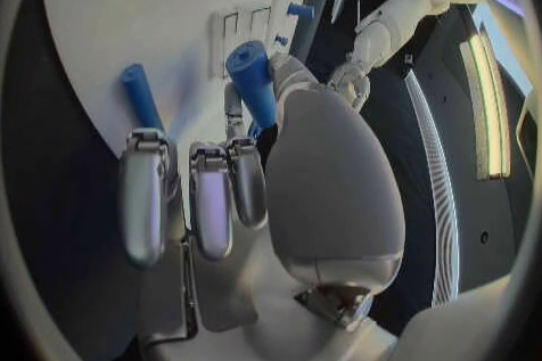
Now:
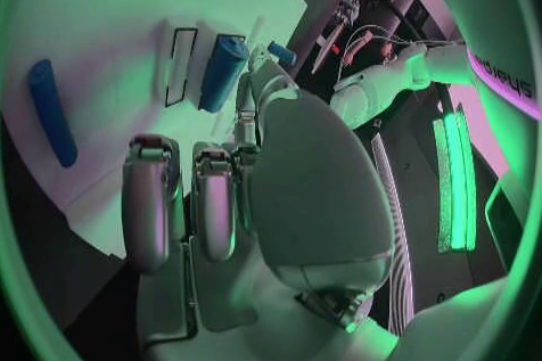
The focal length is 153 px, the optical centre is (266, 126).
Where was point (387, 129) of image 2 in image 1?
[420, 62]
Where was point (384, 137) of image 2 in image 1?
[418, 72]
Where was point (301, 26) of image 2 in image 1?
out of view
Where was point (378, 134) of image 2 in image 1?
[411, 71]
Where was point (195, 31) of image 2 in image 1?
[236, 15]
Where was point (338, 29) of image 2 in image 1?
out of view
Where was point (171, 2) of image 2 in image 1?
[213, 0]
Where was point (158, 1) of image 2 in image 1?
[205, 2]
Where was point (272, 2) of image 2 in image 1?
out of view
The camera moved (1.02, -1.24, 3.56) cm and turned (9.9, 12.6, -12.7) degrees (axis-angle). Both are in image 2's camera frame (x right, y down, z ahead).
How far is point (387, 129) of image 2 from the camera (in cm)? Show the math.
Same point in image 1: (420, 62)
Lens distortion: too large to triangulate
Estimated depth ≈ 254.3 cm
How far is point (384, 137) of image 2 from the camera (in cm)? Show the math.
Same point in image 1: (418, 72)
Lens distortion: too large to triangulate
Estimated depth ≈ 257.0 cm
